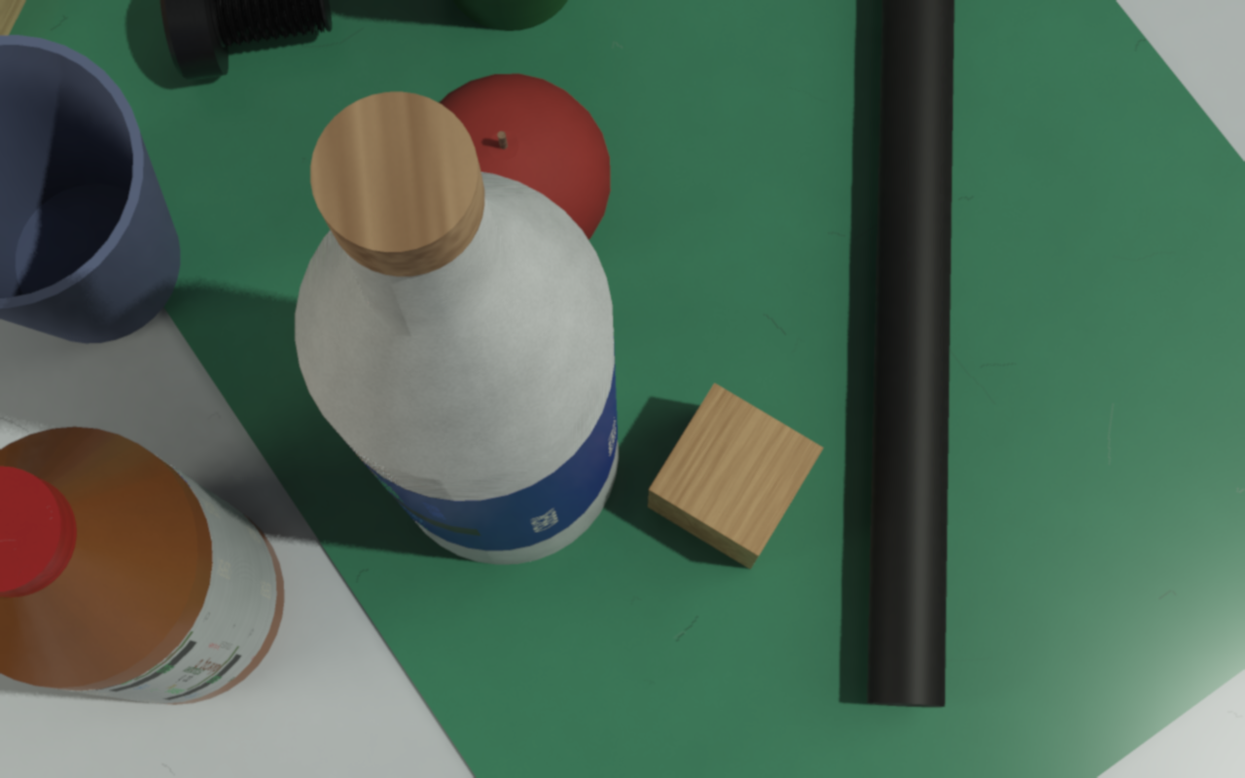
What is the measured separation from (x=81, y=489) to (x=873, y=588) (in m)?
0.256

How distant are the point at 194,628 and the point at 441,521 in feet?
0.241

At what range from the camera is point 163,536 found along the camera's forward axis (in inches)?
19.27

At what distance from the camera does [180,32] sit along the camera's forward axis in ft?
2.048

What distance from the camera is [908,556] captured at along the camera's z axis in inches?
23.54

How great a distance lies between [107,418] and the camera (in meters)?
0.636

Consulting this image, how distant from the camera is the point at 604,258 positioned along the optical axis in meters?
0.644

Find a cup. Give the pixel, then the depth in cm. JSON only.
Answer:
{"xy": [77, 200], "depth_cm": 64.5}

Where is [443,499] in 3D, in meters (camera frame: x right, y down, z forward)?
(-0.045, 0.028, 0.477)

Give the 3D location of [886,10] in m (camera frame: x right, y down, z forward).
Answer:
(0.090, -0.130, 0.643)

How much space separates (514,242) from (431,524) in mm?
164

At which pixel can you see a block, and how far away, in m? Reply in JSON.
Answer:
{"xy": [732, 476], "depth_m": 0.589}

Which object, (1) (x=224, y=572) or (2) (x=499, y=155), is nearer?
(1) (x=224, y=572)

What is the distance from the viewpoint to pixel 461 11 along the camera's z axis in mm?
662

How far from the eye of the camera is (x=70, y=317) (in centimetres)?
57.7

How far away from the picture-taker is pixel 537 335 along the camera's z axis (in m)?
0.415

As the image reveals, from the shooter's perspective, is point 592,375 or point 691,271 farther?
point 691,271

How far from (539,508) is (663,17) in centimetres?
22.1

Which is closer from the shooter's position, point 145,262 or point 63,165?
point 145,262
